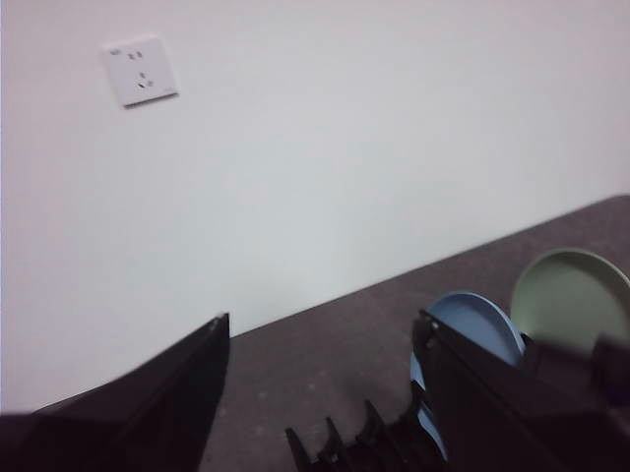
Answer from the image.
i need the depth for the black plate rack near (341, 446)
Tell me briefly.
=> About 55.5 centimeters from the camera.
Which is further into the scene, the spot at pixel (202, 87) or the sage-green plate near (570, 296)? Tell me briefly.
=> The spot at pixel (202, 87) is further away.
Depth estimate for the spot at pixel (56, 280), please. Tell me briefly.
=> It's 78.2 centimeters away.
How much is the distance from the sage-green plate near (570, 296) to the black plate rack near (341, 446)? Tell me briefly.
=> Around 35.4 centimeters.
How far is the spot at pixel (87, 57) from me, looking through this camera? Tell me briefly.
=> The spot at pixel (87, 57) sits about 69.0 centimeters away.
